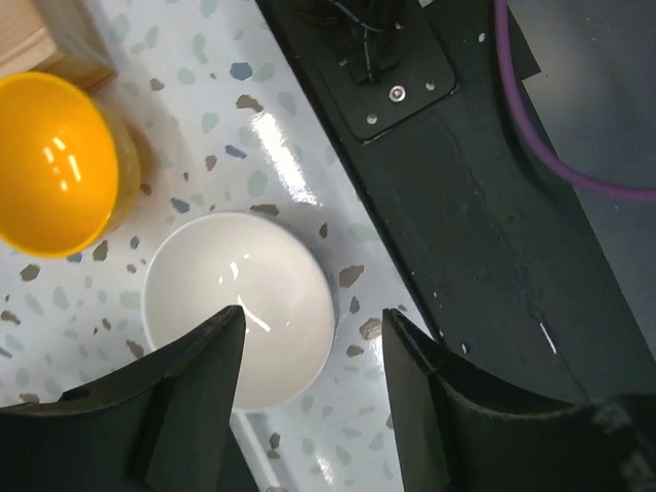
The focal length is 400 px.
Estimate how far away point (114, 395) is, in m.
0.071
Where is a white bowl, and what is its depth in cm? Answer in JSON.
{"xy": [227, 258], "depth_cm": 28.9}
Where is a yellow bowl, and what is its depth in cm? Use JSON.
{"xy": [69, 161], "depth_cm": 27.5}
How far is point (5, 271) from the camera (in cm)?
32.8
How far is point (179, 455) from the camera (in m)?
0.085
